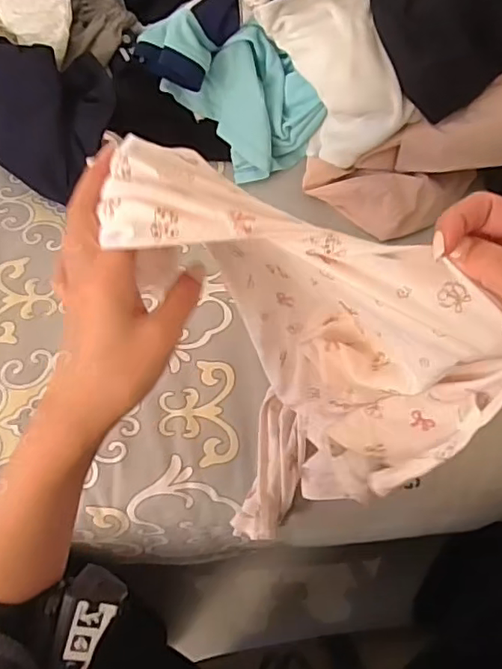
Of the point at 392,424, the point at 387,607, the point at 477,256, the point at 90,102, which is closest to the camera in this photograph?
the point at 477,256

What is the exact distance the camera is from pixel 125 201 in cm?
32.5

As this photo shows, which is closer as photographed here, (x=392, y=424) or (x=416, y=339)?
(x=416, y=339)

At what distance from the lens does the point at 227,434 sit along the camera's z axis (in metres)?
0.56

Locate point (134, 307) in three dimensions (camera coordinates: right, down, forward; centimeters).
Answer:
(-6.6, -1.5, 32.9)

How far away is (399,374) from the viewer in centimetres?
37.6

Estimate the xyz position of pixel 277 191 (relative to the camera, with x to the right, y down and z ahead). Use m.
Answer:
(0.033, -0.174, 0.699)

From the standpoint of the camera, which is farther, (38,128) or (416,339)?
(38,128)

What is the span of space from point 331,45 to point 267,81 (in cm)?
9.4

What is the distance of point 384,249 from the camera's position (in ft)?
1.04

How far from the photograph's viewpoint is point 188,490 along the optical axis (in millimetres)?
555

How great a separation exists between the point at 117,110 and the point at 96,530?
45.7 centimetres

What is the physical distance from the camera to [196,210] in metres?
0.32

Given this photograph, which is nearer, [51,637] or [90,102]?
[51,637]

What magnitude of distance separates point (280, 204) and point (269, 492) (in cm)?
34.4

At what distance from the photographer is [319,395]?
1.613 feet

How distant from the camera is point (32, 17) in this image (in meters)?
0.66

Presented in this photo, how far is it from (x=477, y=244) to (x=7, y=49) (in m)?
0.61

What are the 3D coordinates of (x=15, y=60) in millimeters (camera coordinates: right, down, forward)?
(-275, -319, 664)

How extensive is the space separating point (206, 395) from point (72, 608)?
0.919ft

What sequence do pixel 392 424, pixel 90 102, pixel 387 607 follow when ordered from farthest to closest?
pixel 387 607, pixel 90 102, pixel 392 424

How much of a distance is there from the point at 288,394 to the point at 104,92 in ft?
1.40

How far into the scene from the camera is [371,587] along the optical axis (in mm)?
1230
